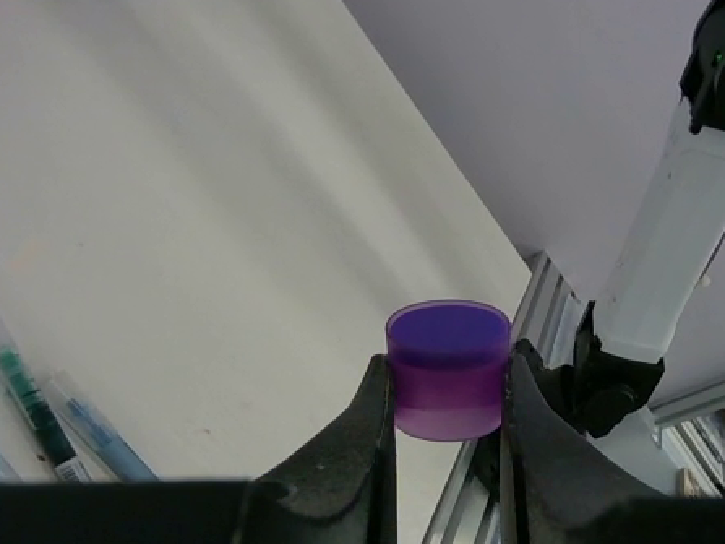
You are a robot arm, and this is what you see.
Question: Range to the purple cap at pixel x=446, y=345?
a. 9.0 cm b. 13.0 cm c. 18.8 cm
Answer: b. 13.0 cm

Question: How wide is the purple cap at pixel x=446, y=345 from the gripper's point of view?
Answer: 2.4 cm

